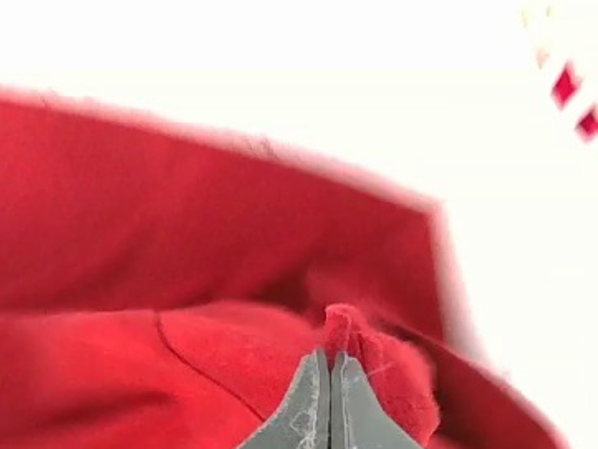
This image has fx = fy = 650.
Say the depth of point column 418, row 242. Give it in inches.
13.9

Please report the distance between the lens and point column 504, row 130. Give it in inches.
14.4

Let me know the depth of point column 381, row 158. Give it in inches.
14.7

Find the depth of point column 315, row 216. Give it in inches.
13.1

